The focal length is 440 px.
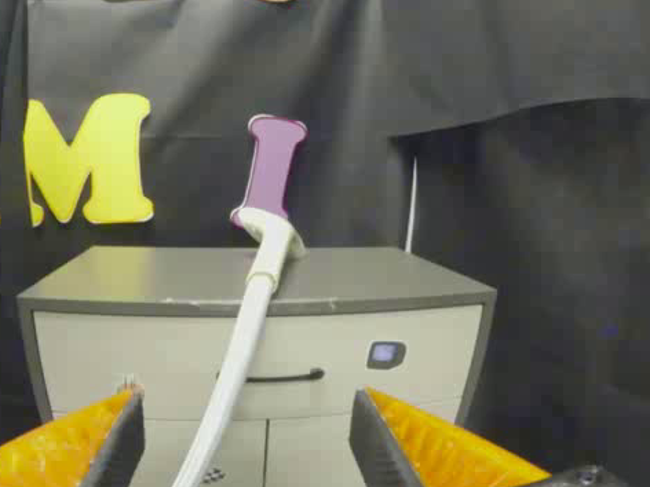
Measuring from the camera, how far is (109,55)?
841 mm

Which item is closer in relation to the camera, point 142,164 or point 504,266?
point 504,266

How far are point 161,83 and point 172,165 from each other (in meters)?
0.22

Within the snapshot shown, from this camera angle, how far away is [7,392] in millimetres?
489

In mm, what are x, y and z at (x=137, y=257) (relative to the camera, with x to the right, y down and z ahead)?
(-286, 27, 638)

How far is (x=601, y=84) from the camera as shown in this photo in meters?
0.46

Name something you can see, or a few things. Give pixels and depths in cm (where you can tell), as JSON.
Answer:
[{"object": "steamer", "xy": [271, 171], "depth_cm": 101.2}, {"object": "hose", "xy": [225, 398]}]

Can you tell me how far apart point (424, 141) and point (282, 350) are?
71.6cm

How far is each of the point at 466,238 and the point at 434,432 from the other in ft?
2.60

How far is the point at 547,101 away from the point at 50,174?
0.97 m

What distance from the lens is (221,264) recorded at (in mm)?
604

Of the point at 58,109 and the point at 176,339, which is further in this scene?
the point at 58,109

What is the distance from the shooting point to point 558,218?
2.055 feet

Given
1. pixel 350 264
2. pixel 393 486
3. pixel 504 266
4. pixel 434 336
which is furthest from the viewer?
pixel 504 266

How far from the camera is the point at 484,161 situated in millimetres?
800

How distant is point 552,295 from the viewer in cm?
64.1

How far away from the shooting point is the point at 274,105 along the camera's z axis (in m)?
0.99

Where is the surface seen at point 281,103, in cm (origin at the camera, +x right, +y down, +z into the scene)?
(-9.4, -37.5, 99.1)
